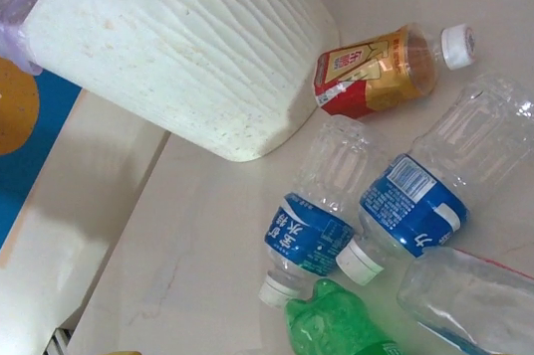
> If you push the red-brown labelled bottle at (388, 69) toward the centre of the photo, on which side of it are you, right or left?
right
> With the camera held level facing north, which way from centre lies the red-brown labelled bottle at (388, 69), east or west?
east
